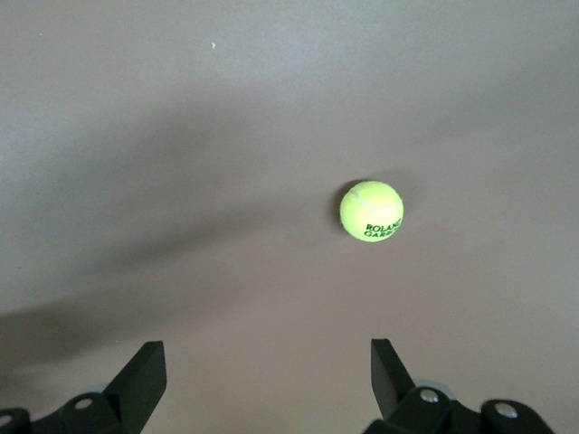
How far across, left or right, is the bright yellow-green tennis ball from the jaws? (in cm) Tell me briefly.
Around 9.4 cm right.

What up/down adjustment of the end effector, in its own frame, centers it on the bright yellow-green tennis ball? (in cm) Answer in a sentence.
The bright yellow-green tennis ball is 4.4 cm up.

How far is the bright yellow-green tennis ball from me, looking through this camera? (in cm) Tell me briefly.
About 35.8 cm.

